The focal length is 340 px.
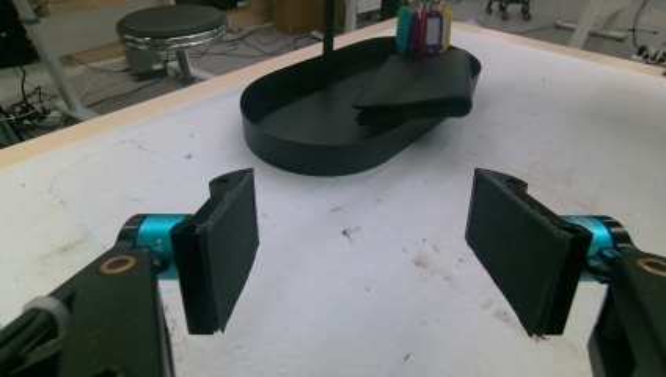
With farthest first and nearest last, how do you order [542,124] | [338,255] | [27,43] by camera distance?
[27,43], [542,124], [338,255]

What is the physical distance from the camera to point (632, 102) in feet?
1.257

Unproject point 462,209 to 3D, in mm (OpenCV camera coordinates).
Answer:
(94, 15, 246)

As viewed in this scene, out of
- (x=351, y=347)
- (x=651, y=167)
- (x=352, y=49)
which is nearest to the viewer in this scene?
(x=351, y=347)

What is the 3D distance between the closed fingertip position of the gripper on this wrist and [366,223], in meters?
0.122

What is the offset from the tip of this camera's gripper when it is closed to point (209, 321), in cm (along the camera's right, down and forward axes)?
(-3.7, 2.2, -3.7)

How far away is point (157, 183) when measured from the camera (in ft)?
0.862

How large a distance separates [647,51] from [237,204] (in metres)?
3.123

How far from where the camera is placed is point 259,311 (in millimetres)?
184

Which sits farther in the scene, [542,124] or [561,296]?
[542,124]

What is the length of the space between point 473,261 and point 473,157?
0.116 metres

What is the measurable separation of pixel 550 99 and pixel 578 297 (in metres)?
0.272

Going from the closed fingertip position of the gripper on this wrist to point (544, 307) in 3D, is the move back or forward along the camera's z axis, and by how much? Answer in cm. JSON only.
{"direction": "back", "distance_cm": 3.9}

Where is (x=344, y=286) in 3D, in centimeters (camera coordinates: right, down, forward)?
(0.7, 5.6, 19.6)

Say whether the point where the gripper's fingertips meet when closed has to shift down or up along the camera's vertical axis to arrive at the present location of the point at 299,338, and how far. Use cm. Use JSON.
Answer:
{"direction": "down", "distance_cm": 6.9}

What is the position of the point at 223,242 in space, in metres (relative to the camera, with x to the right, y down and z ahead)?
(-0.026, 0.013, 0.081)

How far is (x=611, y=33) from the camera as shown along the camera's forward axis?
2457 millimetres

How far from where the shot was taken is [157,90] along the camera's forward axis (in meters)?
1.777

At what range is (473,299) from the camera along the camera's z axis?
0.192 m

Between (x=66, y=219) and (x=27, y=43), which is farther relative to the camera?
(x=27, y=43)

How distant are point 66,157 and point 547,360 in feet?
1.209

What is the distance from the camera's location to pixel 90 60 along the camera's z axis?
1.958 meters

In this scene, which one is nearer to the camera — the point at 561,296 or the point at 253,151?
the point at 561,296

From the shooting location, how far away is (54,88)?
1.628m

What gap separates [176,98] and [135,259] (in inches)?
15.22

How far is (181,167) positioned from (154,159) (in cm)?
2.8

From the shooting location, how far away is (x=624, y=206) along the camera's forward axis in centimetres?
25.2
